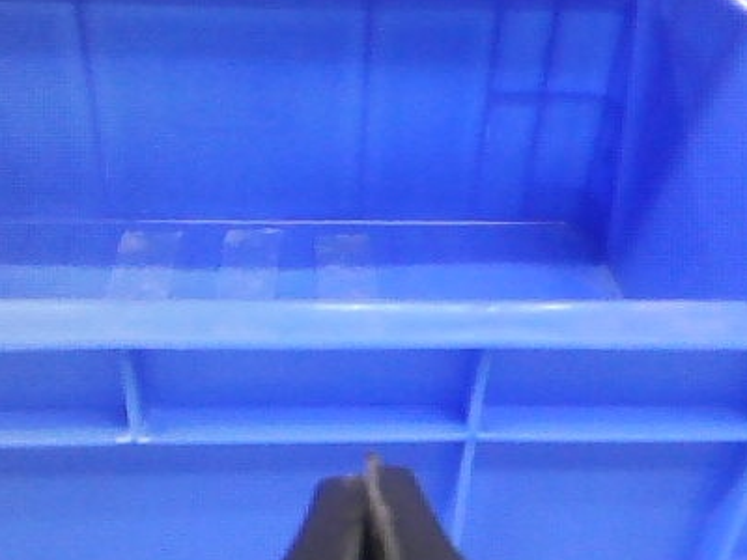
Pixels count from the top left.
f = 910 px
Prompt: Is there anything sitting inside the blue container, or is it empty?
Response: It looks empty

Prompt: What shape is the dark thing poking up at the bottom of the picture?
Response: It tapers upward to a narrow, blunt top, a bit like a wedge.

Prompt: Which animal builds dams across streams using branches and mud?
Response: Beavers build dams out of branches and mud.

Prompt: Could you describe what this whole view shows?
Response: This is a close, slightly blurry view of a blue container with a thick rim and ribs along its outer side. Some faint, clear-looking strips show on its inside surface. A dark gripper tip pokes in from the bottom edge.

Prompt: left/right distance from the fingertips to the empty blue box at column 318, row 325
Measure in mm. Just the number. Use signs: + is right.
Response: -8

